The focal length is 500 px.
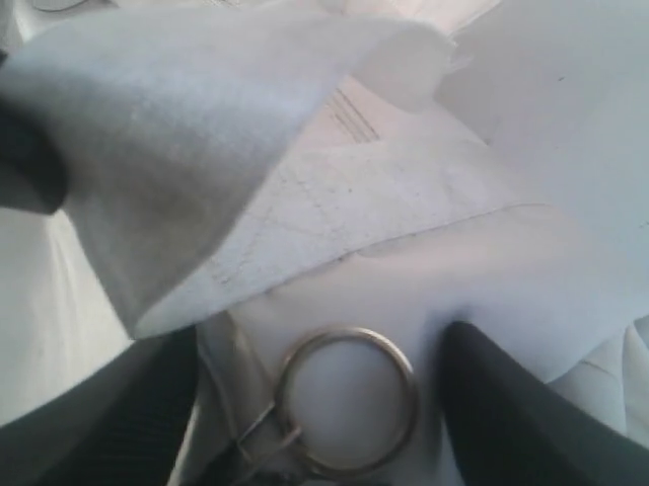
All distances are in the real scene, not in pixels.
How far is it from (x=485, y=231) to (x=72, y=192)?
0.108 metres

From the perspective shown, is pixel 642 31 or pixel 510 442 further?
pixel 642 31

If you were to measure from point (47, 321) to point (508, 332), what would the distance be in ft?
0.759

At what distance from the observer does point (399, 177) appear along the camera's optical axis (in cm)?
14.9

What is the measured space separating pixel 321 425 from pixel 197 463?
2.8 centimetres

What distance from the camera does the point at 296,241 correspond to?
0.399 ft

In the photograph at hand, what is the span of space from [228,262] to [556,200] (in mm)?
180

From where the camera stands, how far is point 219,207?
79mm

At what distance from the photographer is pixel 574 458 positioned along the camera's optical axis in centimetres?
6.7

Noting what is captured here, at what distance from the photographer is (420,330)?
0.382 ft

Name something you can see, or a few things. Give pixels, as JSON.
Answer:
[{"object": "metal zipper pull ring", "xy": [347, 400]}]

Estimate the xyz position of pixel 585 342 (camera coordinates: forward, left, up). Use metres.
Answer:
(0.136, -0.071, -0.033)

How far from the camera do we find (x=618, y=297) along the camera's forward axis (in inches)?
5.73

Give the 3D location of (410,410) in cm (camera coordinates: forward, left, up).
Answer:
(10.4, -1.8, -3.9)

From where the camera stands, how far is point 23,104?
0.262 ft

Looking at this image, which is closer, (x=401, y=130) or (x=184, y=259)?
(x=184, y=259)

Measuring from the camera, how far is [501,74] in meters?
0.254

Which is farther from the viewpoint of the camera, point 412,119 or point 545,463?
point 412,119
